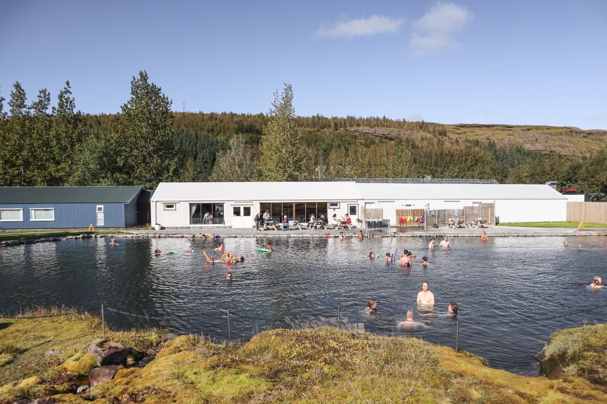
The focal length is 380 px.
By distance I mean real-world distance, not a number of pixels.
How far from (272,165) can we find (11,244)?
105ft

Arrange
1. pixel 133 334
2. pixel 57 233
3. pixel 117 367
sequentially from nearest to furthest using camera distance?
1. pixel 117 367
2. pixel 133 334
3. pixel 57 233

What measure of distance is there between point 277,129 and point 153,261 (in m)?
34.5

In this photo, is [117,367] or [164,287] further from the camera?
[164,287]

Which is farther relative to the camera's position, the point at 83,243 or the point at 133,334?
the point at 83,243

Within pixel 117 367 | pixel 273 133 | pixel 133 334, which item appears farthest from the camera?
pixel 273 133

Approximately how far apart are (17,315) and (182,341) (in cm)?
860

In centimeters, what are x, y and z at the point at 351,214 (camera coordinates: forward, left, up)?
(4200, -534, -140)

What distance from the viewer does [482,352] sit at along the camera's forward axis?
11555 mm

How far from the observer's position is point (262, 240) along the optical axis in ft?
110

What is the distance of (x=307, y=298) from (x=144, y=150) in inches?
1845

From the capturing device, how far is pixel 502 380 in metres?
8.13

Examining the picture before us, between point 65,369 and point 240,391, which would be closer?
point 240,391

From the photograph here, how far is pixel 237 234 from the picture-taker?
35.5 m

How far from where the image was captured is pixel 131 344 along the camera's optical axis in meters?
11.1

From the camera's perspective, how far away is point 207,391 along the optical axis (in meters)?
7.42

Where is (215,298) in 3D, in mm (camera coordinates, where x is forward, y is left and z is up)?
(17156, 3978, -4365)

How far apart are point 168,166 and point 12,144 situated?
2201 cm

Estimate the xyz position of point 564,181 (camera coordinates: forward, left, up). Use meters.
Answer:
(69.81, -47.96, 3.76)

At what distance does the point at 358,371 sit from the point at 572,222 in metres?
47.6

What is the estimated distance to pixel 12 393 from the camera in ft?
25.6

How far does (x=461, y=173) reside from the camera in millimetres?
78875

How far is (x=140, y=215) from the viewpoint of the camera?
149ft
